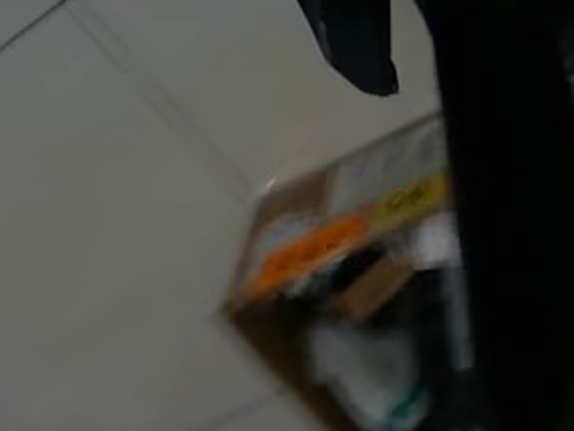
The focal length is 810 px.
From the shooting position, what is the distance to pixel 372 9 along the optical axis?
76 mm

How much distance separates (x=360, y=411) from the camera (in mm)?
551

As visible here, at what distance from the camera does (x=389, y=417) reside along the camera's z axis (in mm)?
549

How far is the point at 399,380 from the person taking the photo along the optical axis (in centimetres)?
54.7

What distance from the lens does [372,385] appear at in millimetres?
546

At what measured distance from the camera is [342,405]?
613 millimetres

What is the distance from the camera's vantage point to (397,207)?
19.96 inches
